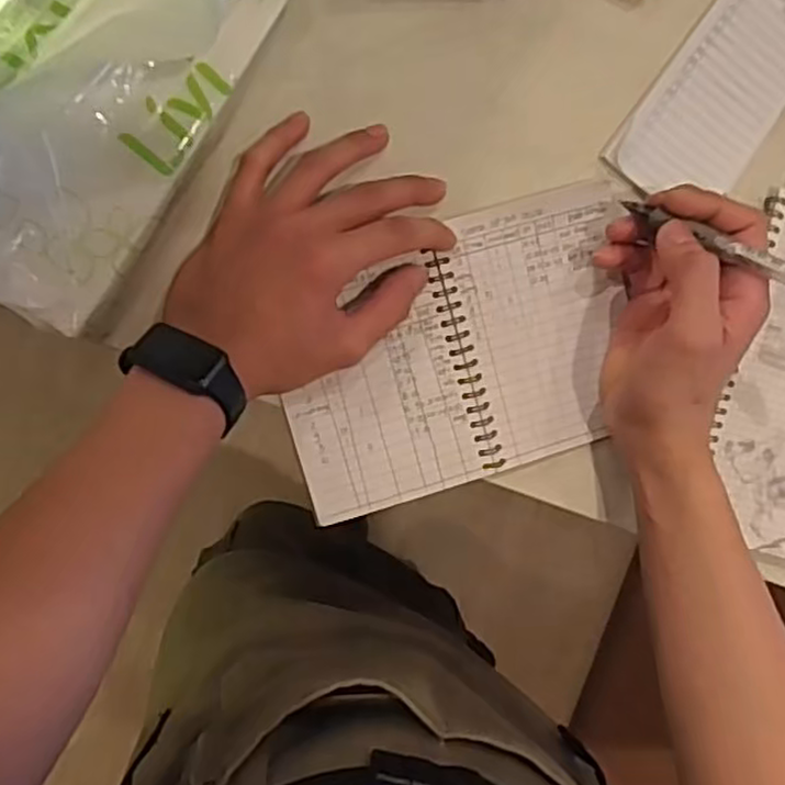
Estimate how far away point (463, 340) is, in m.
0.42
